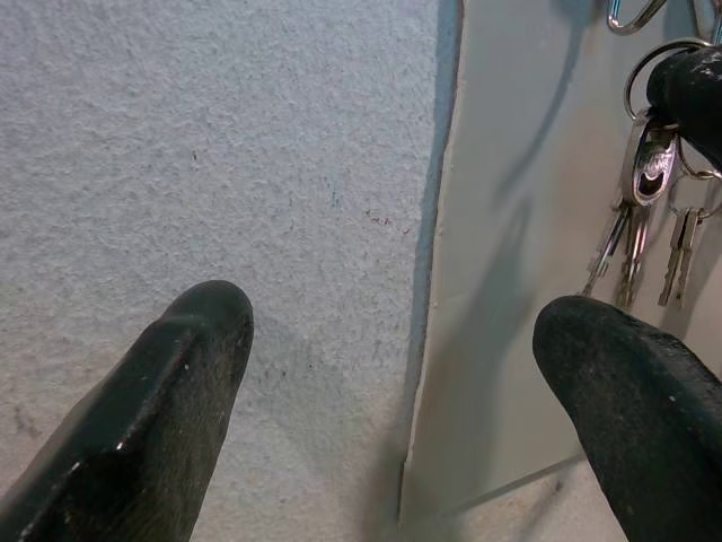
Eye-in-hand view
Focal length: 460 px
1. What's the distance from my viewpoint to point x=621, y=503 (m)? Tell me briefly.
Looks like 0.074 m.
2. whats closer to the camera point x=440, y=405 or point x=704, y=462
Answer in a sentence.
Point x=704, y=462 sits closer.
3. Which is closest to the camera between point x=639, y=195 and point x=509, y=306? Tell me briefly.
Point x=639, y=195, it seems.
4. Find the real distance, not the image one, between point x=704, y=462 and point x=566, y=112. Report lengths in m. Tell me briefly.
Straight line: 0.144 m.
